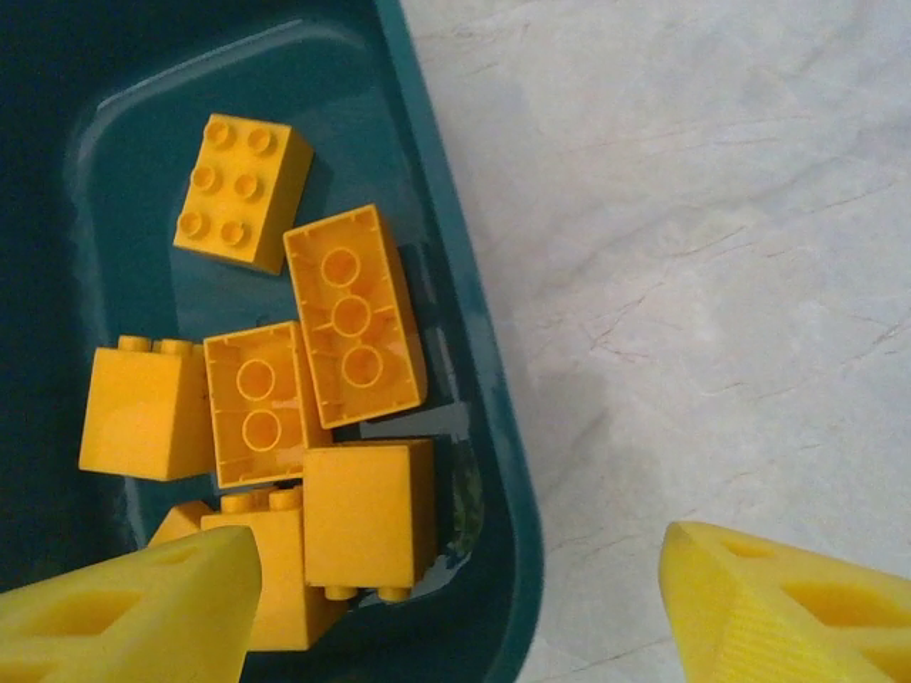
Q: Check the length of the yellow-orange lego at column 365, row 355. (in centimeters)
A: 6.3 centimeters
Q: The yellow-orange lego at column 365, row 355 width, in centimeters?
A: 3.4 centimeters
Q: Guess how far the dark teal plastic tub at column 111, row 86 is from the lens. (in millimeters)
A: 214 millimeters
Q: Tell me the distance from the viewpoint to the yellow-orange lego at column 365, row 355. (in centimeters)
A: 17.0 centimeters
